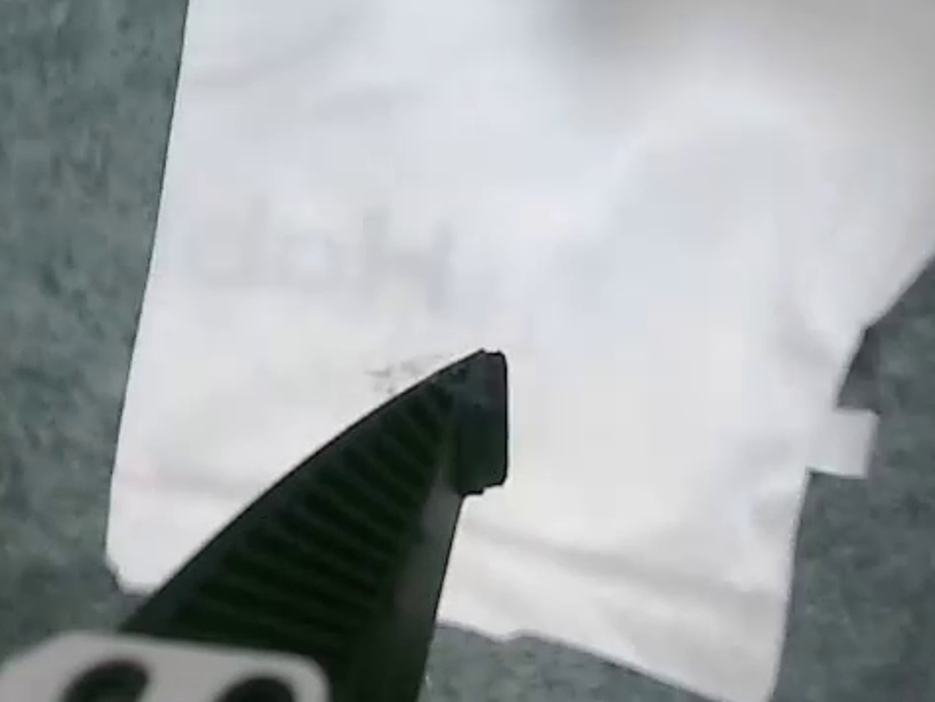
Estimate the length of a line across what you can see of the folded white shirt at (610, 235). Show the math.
Real size ≈ 16.0 cm
Endpoints: (168, 151), (900, 291)
Apparent size = sqrt((900 - 168)^2 + (291 - 151)^2) = 745 px
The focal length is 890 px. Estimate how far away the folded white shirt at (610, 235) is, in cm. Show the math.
Distance = focal length * real size / apparent size = 890 * 16.0 / 745 = 19.1 cm
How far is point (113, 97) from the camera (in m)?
0.190
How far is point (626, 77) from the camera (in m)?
0.180
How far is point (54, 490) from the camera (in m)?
0.224
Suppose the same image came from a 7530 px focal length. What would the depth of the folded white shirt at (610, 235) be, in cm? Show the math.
Distance = focal length * real size / apparent size = 7530 * 16.0 / 745 = 161.7 cm
